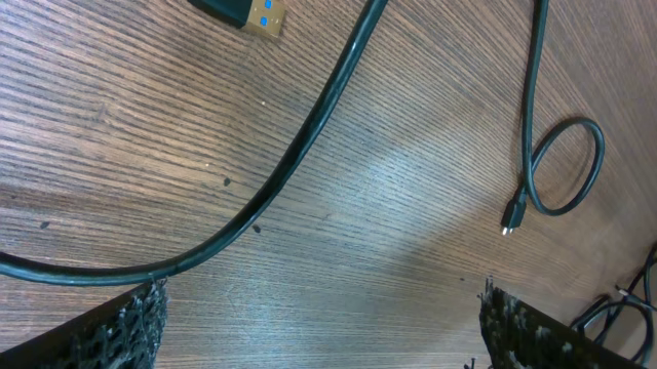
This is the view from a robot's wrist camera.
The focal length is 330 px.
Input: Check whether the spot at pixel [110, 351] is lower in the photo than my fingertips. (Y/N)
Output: Y.
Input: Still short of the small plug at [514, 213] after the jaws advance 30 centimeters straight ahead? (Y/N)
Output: N
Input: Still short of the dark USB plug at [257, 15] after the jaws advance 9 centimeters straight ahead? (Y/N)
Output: N
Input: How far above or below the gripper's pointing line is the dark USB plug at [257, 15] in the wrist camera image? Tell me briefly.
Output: 7.5 centimeters up in the tool frame.
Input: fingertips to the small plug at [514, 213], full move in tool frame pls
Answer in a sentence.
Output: The gripper should go 13.8 centimeters to the right, 5.5 centimeters down and 14.1 centimeters forward.
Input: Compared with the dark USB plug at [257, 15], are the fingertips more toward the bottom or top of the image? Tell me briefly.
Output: The fingertips are nearer the bottom of the image than the dark USB plug at [257, 15].
